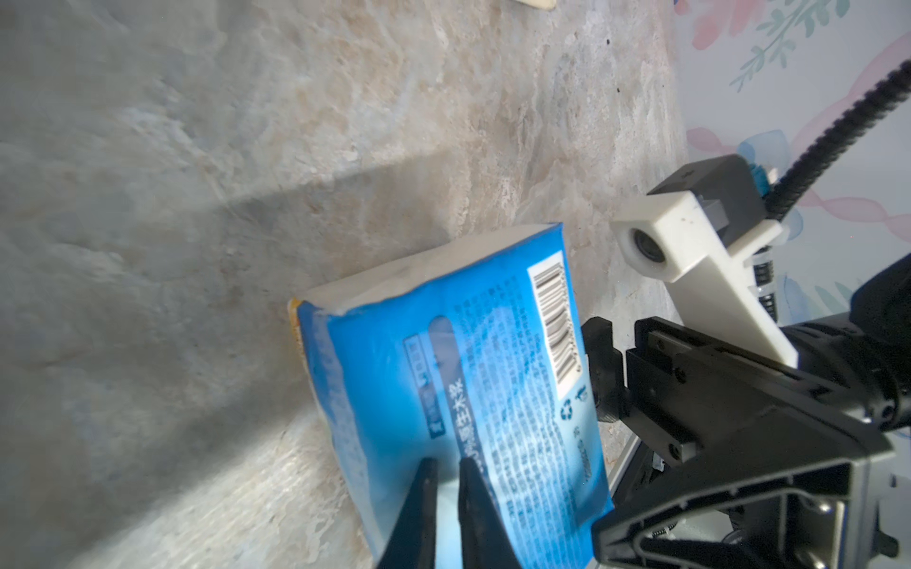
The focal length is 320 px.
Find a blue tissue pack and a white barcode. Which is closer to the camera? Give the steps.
Blue tissue pack: at (441, 340), depth ~ 9.1 cm
White barcode: at (548, 271), depth ~ 11.3 cm
Compare the depths: 9.1 < 11.3
Closer to the camera: blue tissue pack
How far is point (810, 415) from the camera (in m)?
0.11
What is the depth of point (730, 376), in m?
0.14
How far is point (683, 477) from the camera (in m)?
0.11
